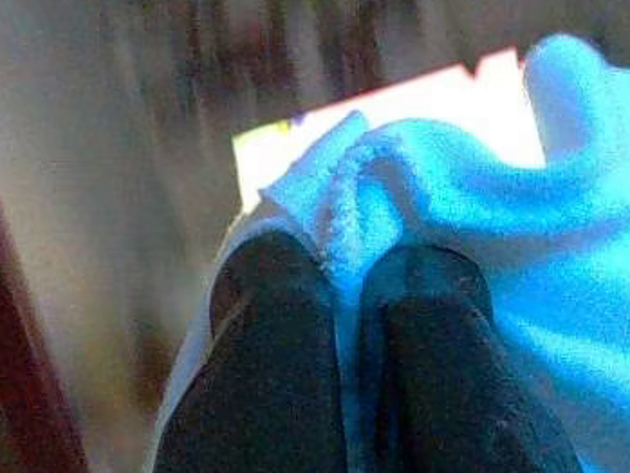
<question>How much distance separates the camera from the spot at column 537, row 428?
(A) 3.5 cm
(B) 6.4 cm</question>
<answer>B</answer>
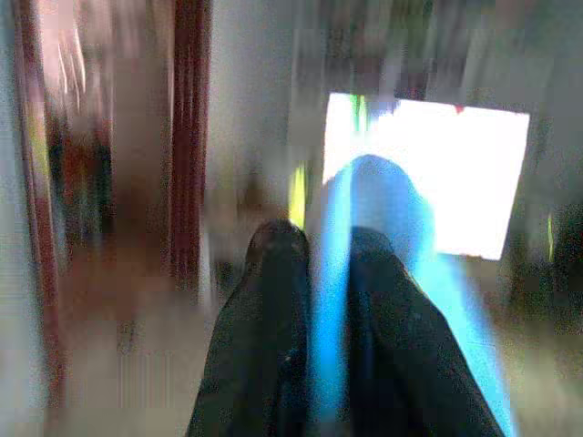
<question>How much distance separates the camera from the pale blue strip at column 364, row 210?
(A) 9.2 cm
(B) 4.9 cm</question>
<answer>A</answer>
